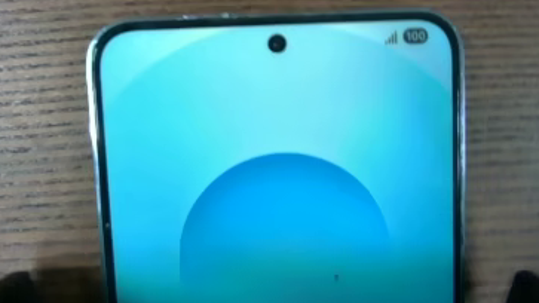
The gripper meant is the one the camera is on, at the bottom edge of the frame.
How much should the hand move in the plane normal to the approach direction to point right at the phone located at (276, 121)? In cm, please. right: 0.1 centimeters, up: 3.0 centimeters
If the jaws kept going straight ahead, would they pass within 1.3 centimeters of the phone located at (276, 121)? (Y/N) N
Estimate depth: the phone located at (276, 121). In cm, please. about 9.8 centimeters
